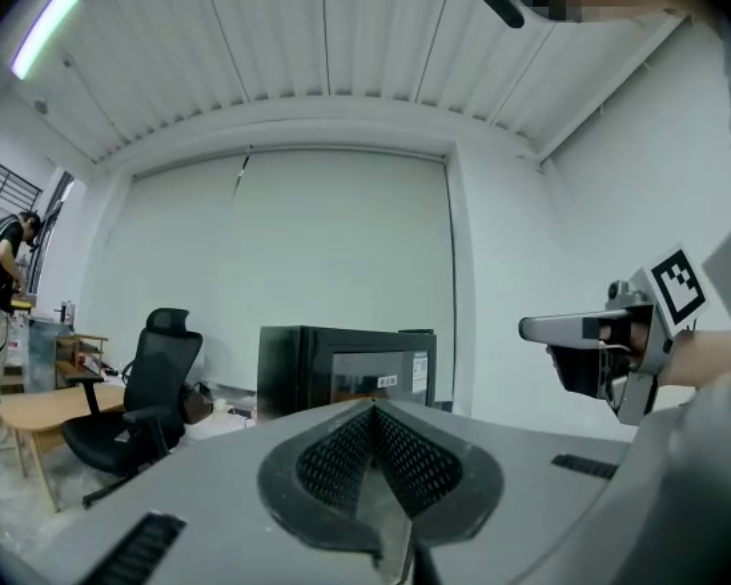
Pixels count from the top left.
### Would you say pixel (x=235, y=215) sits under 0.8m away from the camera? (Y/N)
N

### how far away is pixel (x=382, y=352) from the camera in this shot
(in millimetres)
I'd estimate 405mm.

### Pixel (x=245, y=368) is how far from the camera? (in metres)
1.187m.

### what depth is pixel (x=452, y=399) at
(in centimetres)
Roughly 121.7cm from the viewpoint.

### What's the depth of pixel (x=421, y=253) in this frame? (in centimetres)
138.5cm, roughly.

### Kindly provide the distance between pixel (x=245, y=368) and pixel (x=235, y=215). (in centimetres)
Just about 115.2cm.

